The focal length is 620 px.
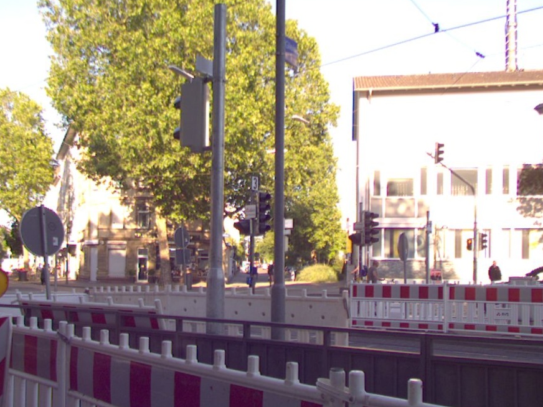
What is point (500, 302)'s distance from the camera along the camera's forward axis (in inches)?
467

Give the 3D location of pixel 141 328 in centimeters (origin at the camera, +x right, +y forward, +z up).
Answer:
(-116, 542, -108)

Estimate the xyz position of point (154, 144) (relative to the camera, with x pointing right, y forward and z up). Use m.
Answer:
(-6.57, 34.71, 3.18)

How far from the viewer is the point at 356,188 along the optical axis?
45.0 meters

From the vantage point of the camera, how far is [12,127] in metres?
61.6

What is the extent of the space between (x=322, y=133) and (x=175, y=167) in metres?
14.7

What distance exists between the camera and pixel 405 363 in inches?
384

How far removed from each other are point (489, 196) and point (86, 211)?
33.4 metres

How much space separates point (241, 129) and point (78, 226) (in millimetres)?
30702

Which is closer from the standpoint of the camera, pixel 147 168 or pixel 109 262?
pixel 147 168

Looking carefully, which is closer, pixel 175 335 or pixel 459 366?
pixel 175 335

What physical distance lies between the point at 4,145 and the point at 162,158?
2882 centimetres

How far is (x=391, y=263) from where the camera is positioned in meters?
38.7

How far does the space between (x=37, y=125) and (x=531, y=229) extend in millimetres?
51404

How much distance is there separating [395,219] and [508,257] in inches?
276

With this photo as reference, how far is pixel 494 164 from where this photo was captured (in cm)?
3840

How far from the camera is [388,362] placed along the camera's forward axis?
9787 millimetres

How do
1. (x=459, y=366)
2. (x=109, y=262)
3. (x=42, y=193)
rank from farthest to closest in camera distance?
(x=42, y=193) > (x=109, y=262) > (x=459, y=366)

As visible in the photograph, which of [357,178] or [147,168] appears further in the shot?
[357,178]

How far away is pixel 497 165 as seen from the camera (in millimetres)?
38377

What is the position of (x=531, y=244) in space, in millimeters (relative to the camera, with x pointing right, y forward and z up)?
(15422, 38221, -2433)

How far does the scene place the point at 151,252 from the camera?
52.8m

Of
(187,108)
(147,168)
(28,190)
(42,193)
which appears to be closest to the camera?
(187,108)
